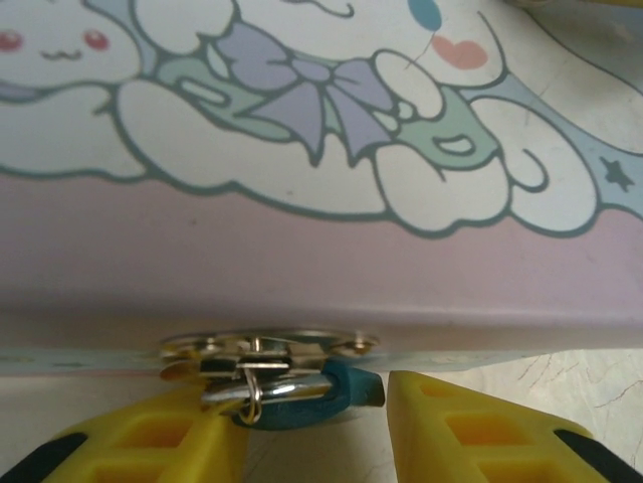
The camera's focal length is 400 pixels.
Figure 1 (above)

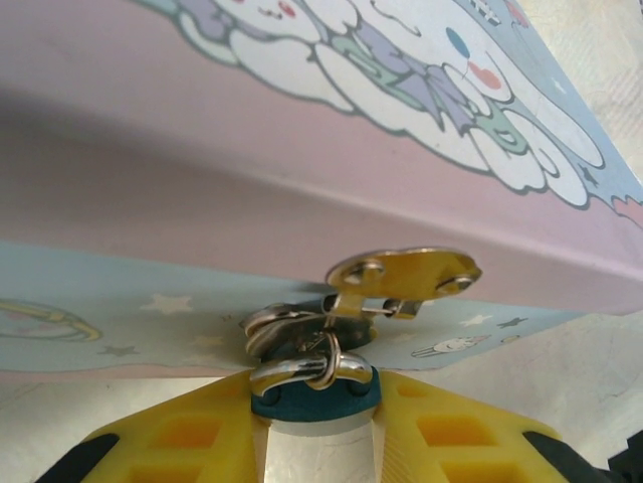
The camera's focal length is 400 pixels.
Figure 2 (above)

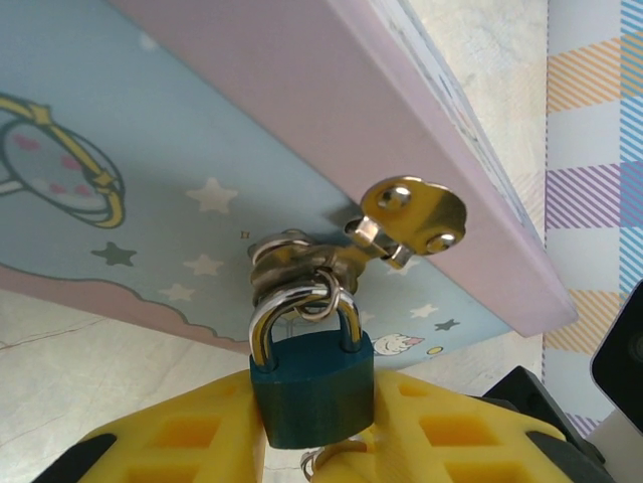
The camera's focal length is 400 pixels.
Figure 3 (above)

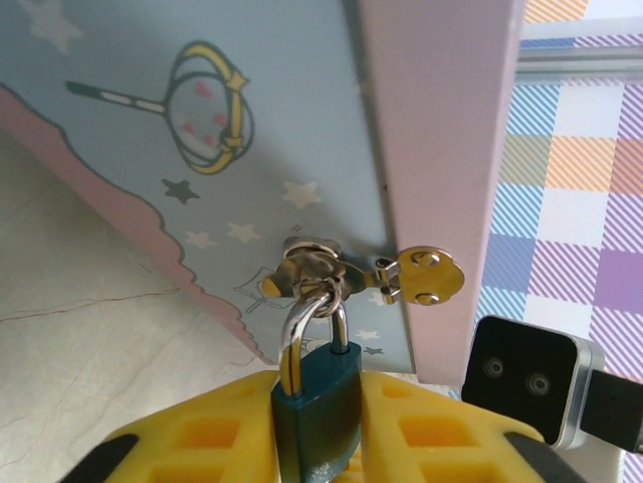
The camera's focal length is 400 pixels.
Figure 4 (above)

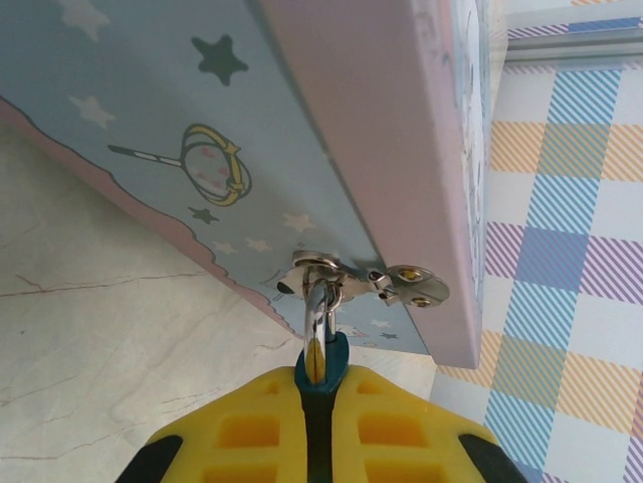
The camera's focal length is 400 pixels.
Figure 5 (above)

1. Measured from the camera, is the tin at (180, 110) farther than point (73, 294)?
no
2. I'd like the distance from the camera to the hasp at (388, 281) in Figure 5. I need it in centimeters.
approximately 8.8 centimeters
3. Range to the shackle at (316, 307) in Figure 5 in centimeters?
approximately 8.3 centimeters
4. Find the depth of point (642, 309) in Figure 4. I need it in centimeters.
approximately 56.0 centimeters
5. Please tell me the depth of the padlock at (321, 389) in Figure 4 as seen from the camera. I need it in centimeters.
approximately 7.9 centimeters
